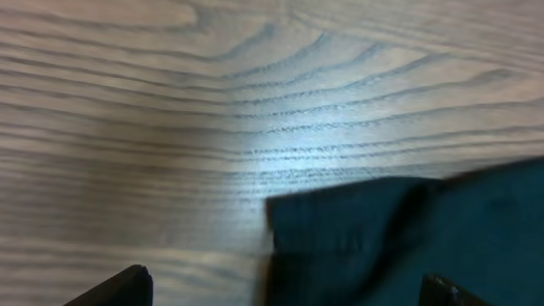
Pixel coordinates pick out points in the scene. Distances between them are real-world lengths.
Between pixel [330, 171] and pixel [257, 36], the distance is 3 inches.
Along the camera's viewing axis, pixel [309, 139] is 7 inches out.
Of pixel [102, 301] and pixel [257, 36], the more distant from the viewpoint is pixel [257, 36].
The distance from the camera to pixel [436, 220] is 7 inches.
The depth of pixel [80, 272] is 6 inches.
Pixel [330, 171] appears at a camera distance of 7 inches.
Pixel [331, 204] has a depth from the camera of 7 inches.
